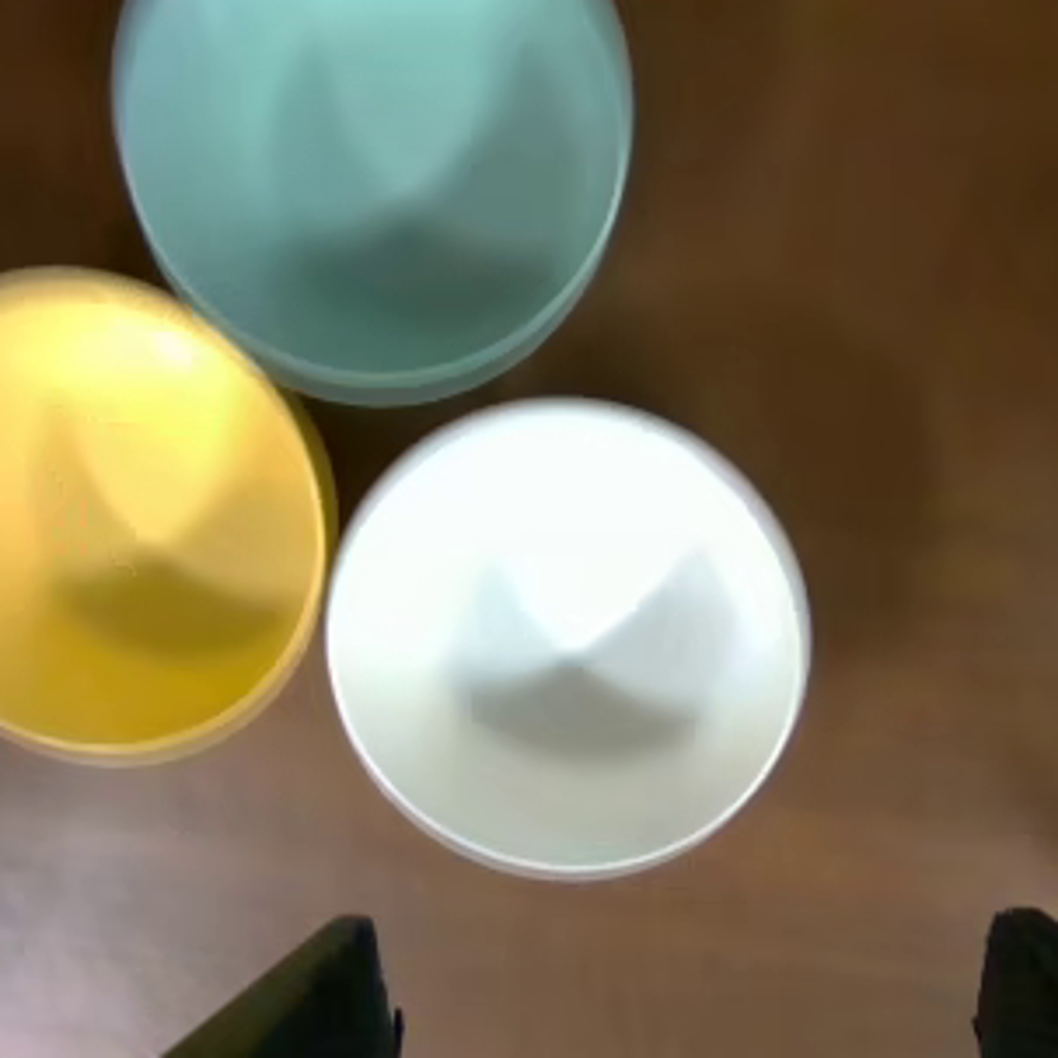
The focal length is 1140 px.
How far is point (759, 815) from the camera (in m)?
0.336
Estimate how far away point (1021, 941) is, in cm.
8.6
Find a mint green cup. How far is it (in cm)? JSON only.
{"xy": [371, 85], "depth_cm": 29.7}
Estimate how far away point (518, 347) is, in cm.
27.7
